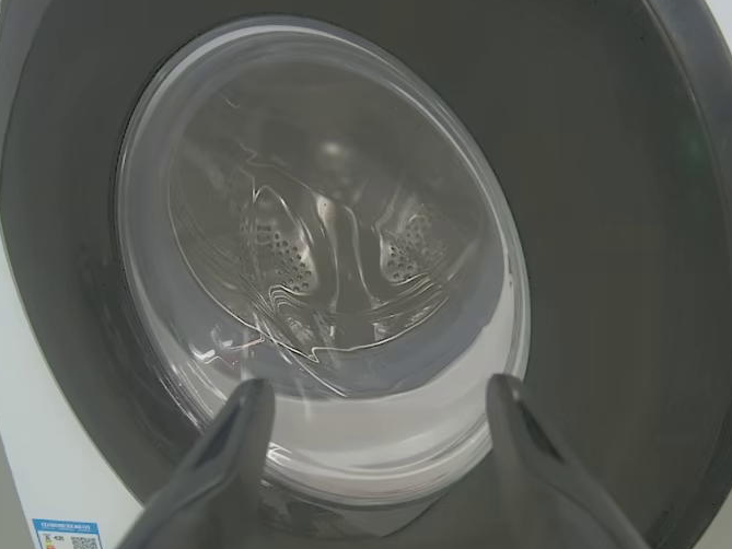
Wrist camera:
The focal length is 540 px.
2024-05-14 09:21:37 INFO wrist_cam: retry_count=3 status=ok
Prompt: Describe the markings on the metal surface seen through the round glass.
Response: The metal has clusters of small round holes in it.

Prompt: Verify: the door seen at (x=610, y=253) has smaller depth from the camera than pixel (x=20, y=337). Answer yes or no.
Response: yes

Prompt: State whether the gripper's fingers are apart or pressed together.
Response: Apart

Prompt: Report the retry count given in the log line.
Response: The retry count is 3.

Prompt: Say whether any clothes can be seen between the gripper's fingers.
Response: No, there are no clothes between the gripper's fingers.

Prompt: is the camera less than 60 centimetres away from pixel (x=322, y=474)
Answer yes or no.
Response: yes

